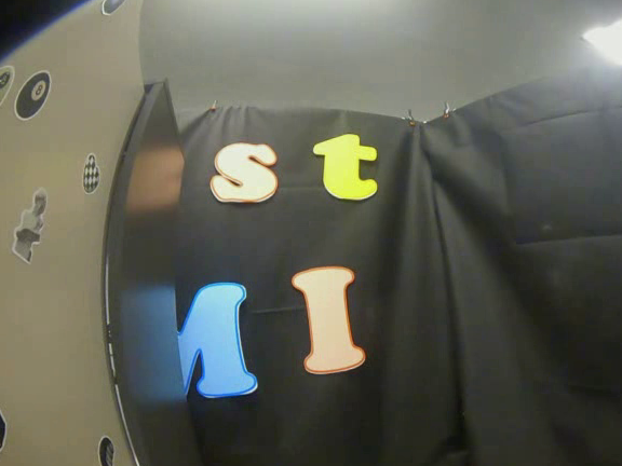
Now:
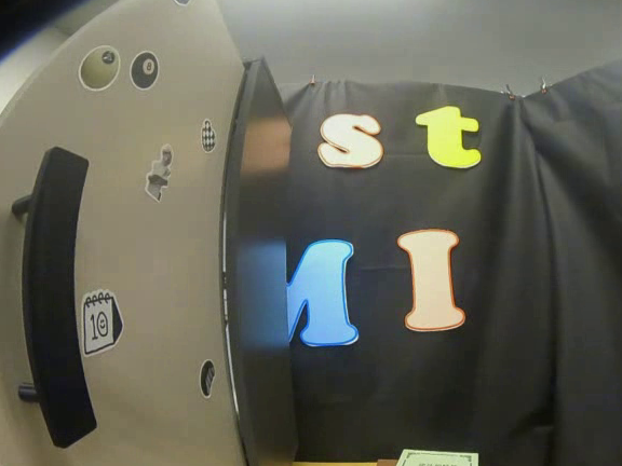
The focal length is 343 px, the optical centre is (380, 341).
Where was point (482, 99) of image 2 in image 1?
[382, 126]
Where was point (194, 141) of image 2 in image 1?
[75, 182]
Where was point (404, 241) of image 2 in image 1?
[298, 280]
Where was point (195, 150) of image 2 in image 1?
[75, 192]
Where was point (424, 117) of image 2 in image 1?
[322, 146]
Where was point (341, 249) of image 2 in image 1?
[234, 293]
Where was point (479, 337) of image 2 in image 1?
[382, 373]
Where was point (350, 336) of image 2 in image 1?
[249, 384]
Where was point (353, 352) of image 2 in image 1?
[254, 400]
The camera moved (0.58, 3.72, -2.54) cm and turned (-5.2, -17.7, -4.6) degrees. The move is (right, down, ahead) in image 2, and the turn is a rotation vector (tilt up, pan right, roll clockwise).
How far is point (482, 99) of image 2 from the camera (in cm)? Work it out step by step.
Same point in image 1: (382, 126)
Lens distortion: too large to triangulate
Depth by eye ≈ 75.3 cm
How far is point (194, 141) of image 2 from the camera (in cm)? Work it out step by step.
Same point in image 1: (75, 182)
Lens distortion: too large to triangulate
Depth by eye ≈ 24.9 cm
